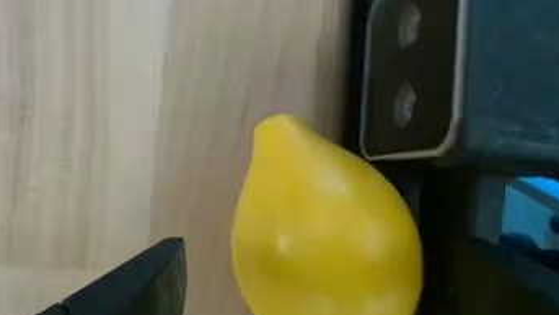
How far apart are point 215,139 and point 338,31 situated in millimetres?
48

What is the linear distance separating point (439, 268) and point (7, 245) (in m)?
0.106

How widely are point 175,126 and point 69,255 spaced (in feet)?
0.144

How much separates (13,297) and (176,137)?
0.194ft

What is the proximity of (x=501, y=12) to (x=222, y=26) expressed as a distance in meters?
0.076

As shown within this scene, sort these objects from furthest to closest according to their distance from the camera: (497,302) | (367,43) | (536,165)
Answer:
(367,43)
(536,165)
(497,302)

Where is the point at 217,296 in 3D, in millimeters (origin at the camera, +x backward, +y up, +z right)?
(-143, -38, -17)

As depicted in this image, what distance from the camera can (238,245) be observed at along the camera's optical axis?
0.122 metres

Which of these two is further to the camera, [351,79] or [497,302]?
[351,79]

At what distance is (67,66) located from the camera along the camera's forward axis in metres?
0.139

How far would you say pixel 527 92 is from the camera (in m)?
0.098

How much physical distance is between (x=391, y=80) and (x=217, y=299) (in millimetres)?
73

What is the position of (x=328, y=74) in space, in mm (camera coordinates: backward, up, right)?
(-153, 24, 14)

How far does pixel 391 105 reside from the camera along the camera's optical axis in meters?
0.123

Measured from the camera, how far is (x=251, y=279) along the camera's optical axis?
11.8 cm

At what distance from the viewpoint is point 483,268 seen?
91 millimetres

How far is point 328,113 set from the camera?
152mm

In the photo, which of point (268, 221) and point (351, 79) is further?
point (351, 79)

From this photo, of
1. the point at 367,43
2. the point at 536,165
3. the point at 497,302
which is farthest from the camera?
the point at 367,43

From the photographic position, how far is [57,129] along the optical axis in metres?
0.137

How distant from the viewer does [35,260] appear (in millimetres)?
134

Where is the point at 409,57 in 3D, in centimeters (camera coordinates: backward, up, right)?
(-11.7, 2.2, 2.8)
